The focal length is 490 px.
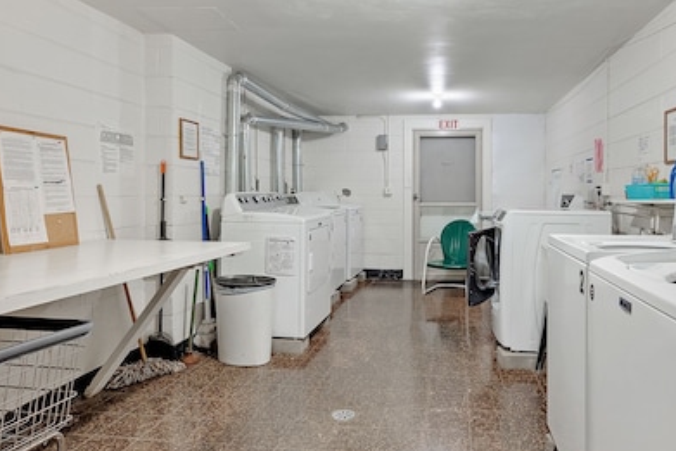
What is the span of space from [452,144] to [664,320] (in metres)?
5.57

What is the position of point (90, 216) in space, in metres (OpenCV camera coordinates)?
(-1.39, -0.06, 3.08)

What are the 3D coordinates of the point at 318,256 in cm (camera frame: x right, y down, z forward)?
(-13, 24, 400)

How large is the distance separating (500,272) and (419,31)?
5.36 ft

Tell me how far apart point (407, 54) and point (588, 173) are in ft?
6.26

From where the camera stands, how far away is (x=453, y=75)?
163 inches

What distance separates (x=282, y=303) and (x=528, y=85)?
9.83 ft

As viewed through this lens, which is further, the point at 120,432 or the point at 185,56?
the point at 185,56

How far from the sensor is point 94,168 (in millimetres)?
3119

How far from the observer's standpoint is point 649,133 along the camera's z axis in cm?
274

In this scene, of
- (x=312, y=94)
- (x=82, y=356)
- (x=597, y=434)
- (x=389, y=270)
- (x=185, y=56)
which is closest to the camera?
(x=597, y=434)

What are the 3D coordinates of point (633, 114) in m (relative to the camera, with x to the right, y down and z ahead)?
(1.96, -0.73, 2.99)

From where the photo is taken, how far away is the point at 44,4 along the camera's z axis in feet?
9.00

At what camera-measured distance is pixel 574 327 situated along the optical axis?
1.55m

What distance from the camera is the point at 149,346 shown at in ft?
11.6

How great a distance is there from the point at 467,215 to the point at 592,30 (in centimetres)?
347

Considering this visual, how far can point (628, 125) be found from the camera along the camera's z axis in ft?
10.1

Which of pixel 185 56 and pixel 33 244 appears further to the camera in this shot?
pixel 185 56

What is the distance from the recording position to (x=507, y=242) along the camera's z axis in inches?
118

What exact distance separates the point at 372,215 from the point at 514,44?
3338 mm

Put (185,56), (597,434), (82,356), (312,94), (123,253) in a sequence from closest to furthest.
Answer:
(597,434)
(123,253)
(82,356)
(185,56)
(312,94)

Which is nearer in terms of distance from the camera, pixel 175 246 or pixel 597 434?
pixel 597 434

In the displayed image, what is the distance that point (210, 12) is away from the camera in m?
2.96
